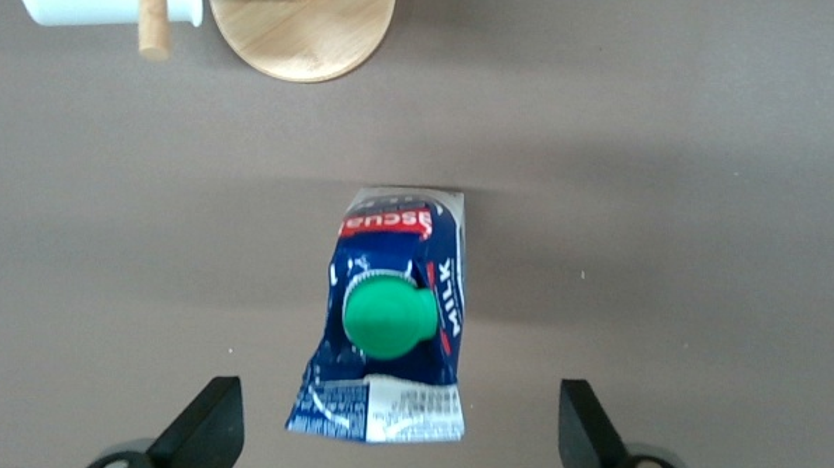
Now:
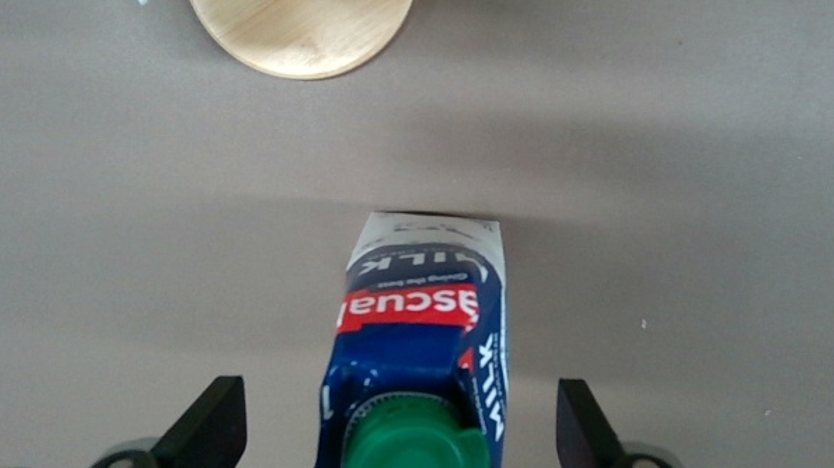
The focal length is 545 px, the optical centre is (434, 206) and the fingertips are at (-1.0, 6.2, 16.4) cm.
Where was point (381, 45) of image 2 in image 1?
[367, 54]
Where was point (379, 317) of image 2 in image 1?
[365, 228]
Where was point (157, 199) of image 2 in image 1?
[187, 181]
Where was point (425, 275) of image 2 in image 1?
[397, 206]
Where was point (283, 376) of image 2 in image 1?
[291, 325]
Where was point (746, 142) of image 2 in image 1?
[654, 126]
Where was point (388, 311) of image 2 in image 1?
[372, 225]
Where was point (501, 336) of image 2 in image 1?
[457, 263]
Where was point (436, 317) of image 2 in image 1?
[403, 227]
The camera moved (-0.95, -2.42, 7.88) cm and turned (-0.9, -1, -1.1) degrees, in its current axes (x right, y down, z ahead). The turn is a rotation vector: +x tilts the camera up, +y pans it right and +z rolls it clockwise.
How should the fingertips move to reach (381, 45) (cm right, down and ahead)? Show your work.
Same point in image 1: (367, 54)
Lens distortion: small
With the camera's turn undone = (367, 54) rotated by (0.9, 1, 1.1) degrees = (379, 44)
Parallax in x = 379 − 381 = -2 px, too small to triangulate
Depth ≈ 28.7 cm
Right of the camera = (x − centre x) × depth ÷ focal length = (381 − 434) × 28.7 ÷ 545 = -2.8 cm
Down from the camera = (y − centre y) × depth ÷ focal length = (45 − 206) × 28.7 ÷ 545 = -8.5 cm
From the fingertips = (right, down, depth) − fingertips = (-2.8, -8.5, 28.7) − (-1.0, 6.2, 16.4) = (-1.8, -14.7, 12.3) cm
Between the fingers? no
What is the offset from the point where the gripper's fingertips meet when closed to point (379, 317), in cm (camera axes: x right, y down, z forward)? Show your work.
Same point in image 1: (365, 228)
Lens distortion: small
With the camera's turn undone = (365, 228) rotated by (0.9, 1, 1.1) degrees = (374, 218)
Parallax in y = 218 − 317 = -99 px
Pixels from centre = 218 − 206 = 12 px
Depth = (focal length × move down − pixels from centre × move ahead) ÷ parallax = (545 × (-2.42) − 12 × 7.88) ÷ (-99) = (-1318.9 − 94.56) ÷ (-99) = -1413.46 ÷ (-99) = 14.3 cm
Right of the camera = (x − centre x) × depth ÷ focal length = (379 − 434) × 14.3 ÷ 545 = -1.4 cm
Down from the camera = (y − centre y) × depth ÷ focal length = (317 − 206) × 14.3 ÷ 545 = 2.9 cm
From the fingertips = (right, down, depth) − fingertips = (-1.4, 2.9, 14.3) − (-1.0, 6.2, 16.4) = (-0.4, -3.3, -2.1) cm
Between the fingers? no
